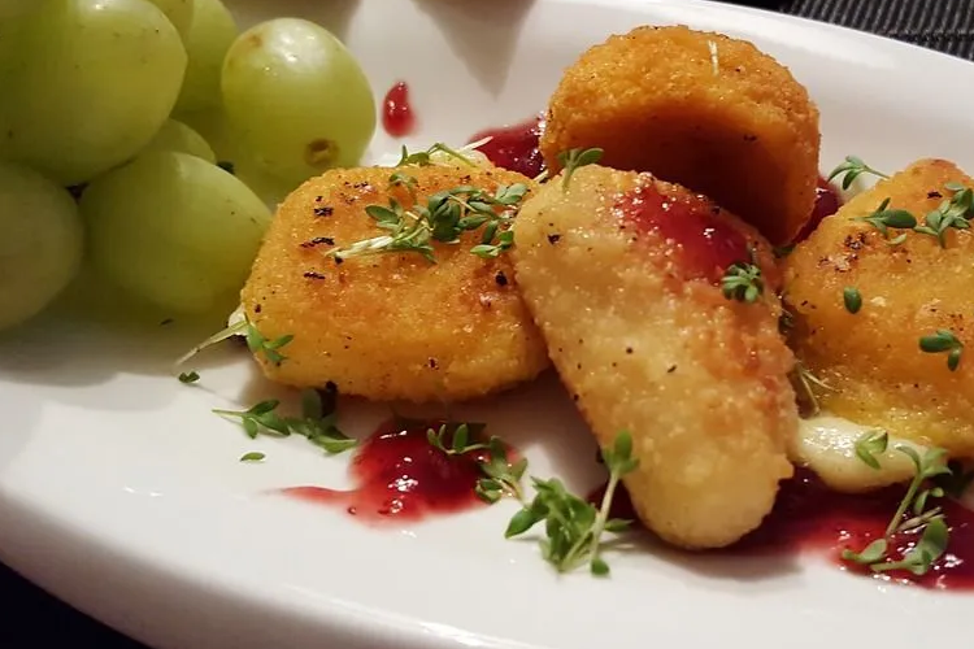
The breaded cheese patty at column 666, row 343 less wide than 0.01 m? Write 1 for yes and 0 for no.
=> 0
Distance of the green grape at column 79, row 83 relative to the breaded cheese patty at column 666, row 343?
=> ~0.074 m.
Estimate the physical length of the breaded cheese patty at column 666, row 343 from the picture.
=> ~0.043 m.
